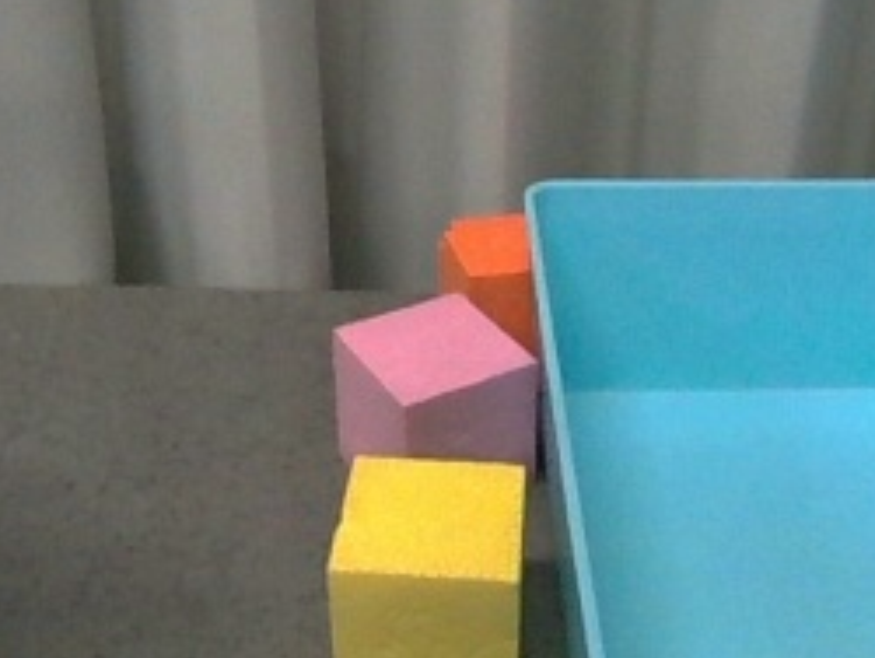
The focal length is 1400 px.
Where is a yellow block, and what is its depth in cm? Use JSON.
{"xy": [425, 565], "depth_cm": 43.0}
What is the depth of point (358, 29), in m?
0.695
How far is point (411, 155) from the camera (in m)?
0.727
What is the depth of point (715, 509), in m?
0.552
